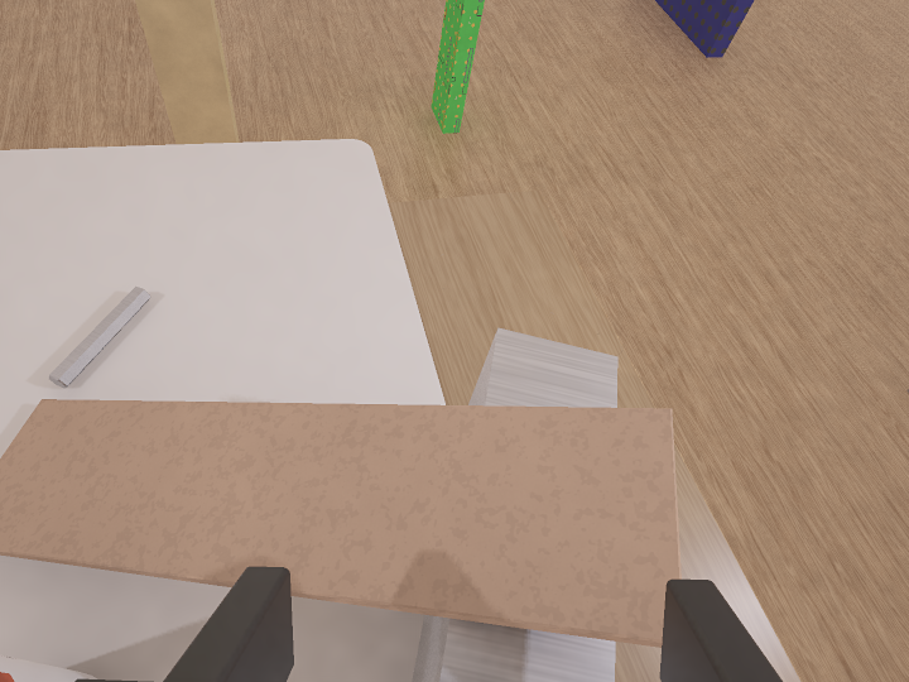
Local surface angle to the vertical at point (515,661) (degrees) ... 90
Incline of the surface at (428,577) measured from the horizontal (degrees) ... 25
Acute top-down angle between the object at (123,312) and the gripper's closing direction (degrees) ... 71
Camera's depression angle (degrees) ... 55
